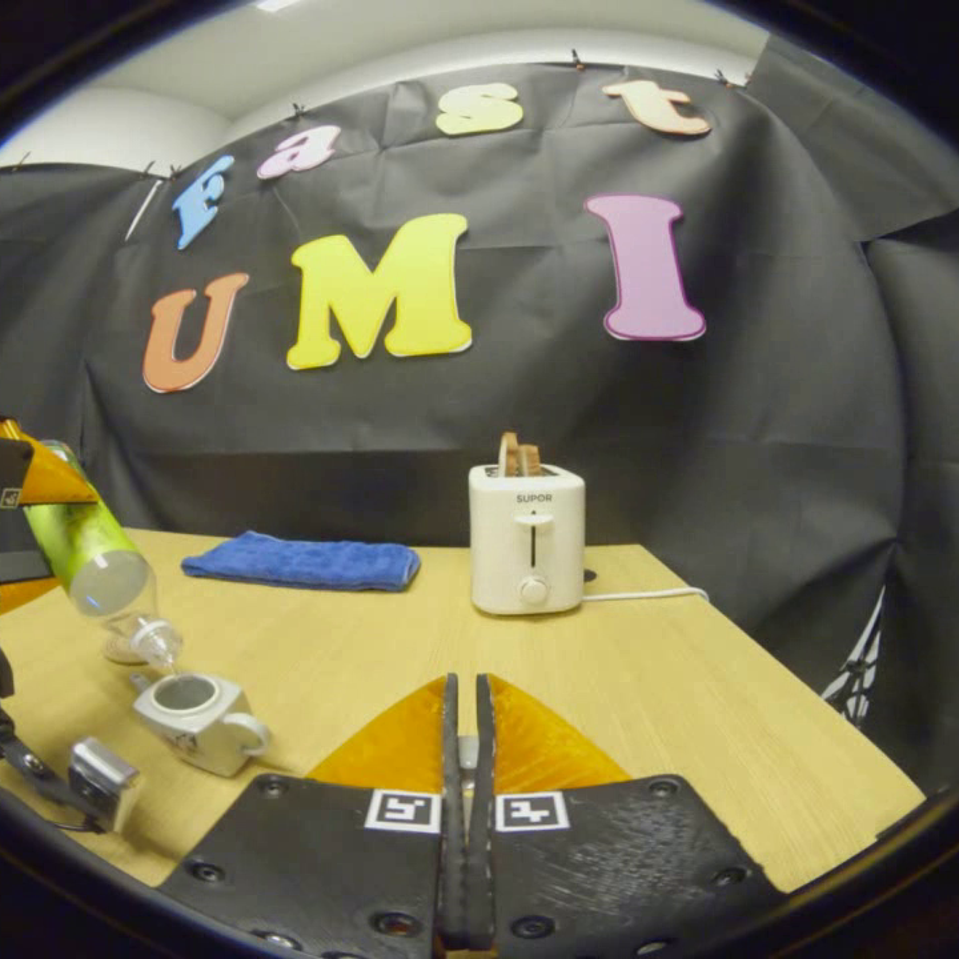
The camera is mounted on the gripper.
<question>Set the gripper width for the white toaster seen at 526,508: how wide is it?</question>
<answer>Approximately 11.9 centimetres.</answer>
